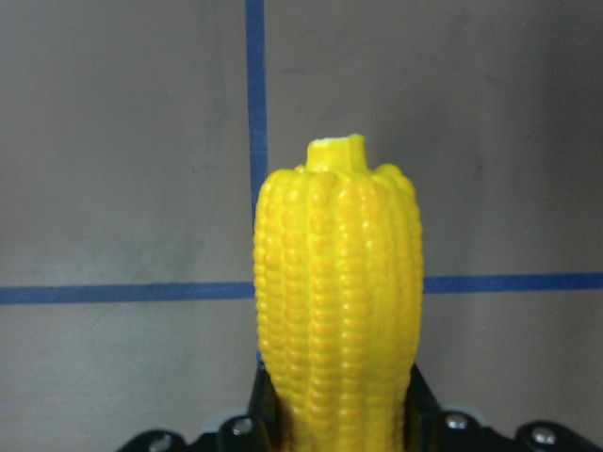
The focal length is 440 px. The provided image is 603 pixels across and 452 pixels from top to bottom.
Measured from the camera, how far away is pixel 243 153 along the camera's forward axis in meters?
0.24

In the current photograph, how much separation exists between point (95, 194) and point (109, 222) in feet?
0.06

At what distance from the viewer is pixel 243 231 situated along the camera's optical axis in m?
0.25

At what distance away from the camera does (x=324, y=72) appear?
9.41 inches

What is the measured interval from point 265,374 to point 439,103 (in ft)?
0.58

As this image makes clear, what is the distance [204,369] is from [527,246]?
0.655ft

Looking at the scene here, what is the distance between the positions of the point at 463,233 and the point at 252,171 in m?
0.12

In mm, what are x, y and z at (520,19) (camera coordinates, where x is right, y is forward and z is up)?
(119, 238, 114)

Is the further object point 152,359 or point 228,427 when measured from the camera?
point 152,359

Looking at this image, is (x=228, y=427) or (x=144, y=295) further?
(x=144, y=295)

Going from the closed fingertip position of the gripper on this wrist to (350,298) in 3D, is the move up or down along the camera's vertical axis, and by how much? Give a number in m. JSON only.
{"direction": "up", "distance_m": 0.039}

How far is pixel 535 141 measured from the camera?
246 millimetres

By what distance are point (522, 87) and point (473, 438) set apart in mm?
205

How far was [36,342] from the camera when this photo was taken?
0.821 ft

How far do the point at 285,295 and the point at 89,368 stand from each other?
0.613 ft

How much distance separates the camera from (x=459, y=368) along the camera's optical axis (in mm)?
258

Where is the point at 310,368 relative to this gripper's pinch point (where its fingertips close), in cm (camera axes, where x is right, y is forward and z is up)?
(-1.0, -3.8, 1.8)

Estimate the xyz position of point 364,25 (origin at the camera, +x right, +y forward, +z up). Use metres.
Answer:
(0.033, 0.237, 0.109)

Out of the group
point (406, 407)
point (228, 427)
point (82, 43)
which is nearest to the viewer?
point (228, 427)

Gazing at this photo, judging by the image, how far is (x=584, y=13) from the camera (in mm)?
239

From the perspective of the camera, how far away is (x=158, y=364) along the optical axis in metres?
0.25

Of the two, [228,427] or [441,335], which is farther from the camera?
[441,335]

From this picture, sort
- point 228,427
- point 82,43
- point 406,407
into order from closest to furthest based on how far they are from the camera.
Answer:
point 228,427
point 406,407
point 82,43

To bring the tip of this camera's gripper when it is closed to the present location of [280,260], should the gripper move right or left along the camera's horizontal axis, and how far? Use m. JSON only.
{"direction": "left", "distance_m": 0.019}

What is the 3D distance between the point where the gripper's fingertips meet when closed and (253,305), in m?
0.10

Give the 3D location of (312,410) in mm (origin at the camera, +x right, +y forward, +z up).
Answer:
(3, 124, -52)

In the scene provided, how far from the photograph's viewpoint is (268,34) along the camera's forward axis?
0.24 m
